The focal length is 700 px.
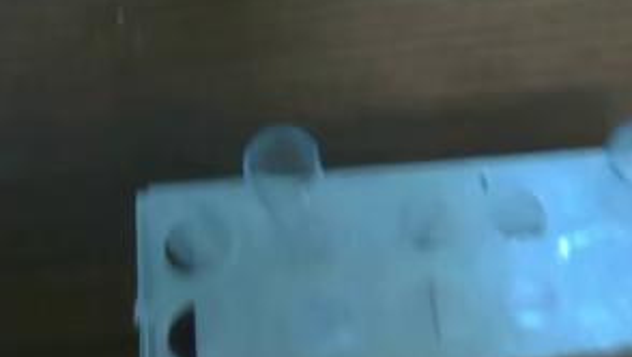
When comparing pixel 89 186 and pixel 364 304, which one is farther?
pixel 89 186

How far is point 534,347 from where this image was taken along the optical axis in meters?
0.180

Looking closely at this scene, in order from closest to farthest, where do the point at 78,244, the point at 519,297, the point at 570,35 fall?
the point at 519,297
the point at 78,244
the point at 570,35

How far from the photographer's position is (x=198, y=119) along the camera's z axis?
0.298 metres

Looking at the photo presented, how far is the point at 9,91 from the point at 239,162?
97 millimetres

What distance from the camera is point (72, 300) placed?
0.899ft

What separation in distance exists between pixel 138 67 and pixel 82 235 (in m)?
0.074

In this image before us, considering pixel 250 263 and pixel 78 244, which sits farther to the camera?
pixel 78 244

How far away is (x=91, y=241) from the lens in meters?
0.282

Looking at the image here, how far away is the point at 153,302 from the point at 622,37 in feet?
0.801

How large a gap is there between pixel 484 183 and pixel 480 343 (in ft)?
0.145

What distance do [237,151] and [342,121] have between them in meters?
0.045

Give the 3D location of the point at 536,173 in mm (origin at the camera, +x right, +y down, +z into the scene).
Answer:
(63, -2, 192)

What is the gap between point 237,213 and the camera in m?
0.192

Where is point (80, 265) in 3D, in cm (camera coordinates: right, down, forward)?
(-8.8, 3.4, 27.9)

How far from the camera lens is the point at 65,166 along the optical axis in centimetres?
29.2

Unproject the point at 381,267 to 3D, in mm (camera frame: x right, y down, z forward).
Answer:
(18, 24, 186)

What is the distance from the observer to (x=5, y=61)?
308 mm

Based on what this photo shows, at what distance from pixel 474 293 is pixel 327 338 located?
0.135 ft

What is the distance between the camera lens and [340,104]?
0.300 metres

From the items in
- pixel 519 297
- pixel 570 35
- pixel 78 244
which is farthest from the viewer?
pixel 570 35

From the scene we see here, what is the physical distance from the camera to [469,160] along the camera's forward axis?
11.47 inches

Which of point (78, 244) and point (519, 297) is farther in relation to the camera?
point (78, 244)
